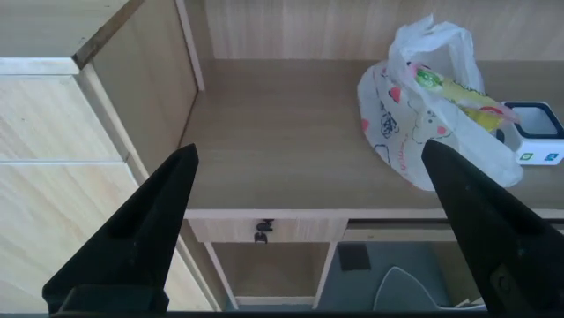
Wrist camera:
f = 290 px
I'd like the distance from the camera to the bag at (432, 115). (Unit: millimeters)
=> 383 mm or so.
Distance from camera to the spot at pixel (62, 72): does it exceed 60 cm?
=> Nope.
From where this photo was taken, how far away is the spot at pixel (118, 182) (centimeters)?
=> Maybe 39.2 cm.
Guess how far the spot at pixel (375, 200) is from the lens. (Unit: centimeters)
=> The camera is 45.7 cm from the spot at pixel (375, 200).
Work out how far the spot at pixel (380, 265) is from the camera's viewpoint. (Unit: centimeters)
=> Maybe 100.2 cm.
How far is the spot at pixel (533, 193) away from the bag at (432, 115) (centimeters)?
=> 26.8 cm or so.
